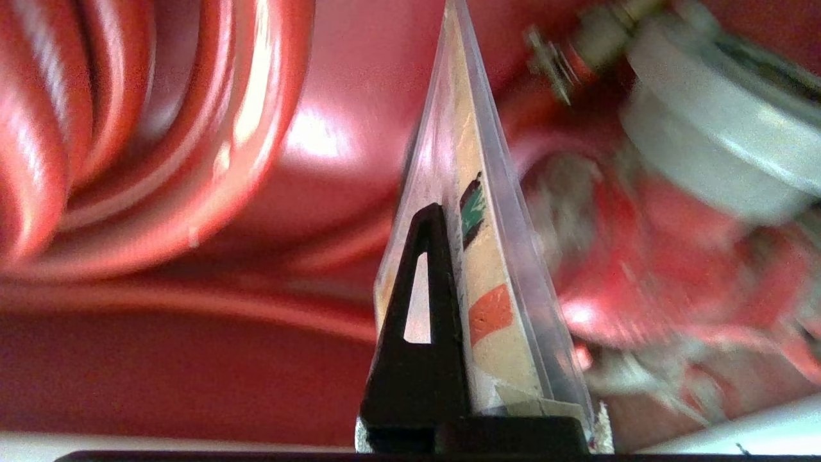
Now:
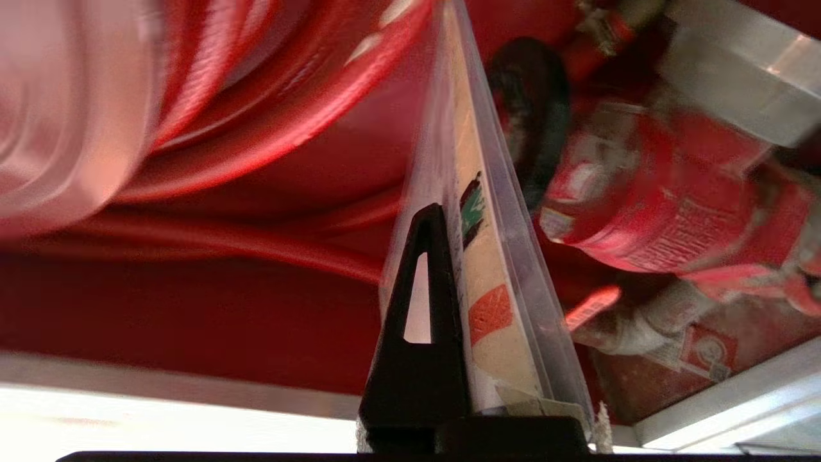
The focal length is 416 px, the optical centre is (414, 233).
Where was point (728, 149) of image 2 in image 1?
[698, 217]
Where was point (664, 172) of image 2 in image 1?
[624, 244]
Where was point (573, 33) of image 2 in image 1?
[528, 72]
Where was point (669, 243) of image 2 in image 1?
[634, 318]
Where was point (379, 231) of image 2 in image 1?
[347, 272]
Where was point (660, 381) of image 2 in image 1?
[654, 416]
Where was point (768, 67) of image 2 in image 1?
[732, 139]
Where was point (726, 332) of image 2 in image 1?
[723, 374]
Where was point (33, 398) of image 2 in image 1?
out of view
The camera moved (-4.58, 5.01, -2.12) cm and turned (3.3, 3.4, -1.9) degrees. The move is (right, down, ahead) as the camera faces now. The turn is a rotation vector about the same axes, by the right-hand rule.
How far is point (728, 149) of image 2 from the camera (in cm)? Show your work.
Match in image 1: (698, 217)
Lens distortion: small
With the camera's turn undone = (698, 217) rotated by (-3.3, -3.4, 1.9) degrees = (663, 250)
Disparity in y = 250 − 149 = 101 px
Pixels from centre = 250 − 233 = 17 px
Depth = (focal length × move down − pixels from centre × move ahead) ÷ disparity = (416 × 5.01 − 17 × (-2.12)) ÷ 101 = (2084.16 − (-36.04)) ÷ 101 = 2120.2 ÷ 101 = 21.0 cm
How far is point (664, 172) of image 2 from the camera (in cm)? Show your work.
Match in image 1: (624, 244)
Lens distortion: small
With the camera's turn undone = (624, 244) rotated by (-3.3, -3.4, 1.9) degrees = (594, 274)
Disparity in y = 274 − 172 = 102 px
Pixels from centre = 274 − 233 = 41 px
Depth = (focal length × move down − pixels from centre × move ahead) ÷ disparity = (416 × 5.01 − 41 × (-2.12)) ÷ 102 = (2084.16 − (-86.92)) ÷ 102 = 2171.08 ÷ 102 = 21.3 cm
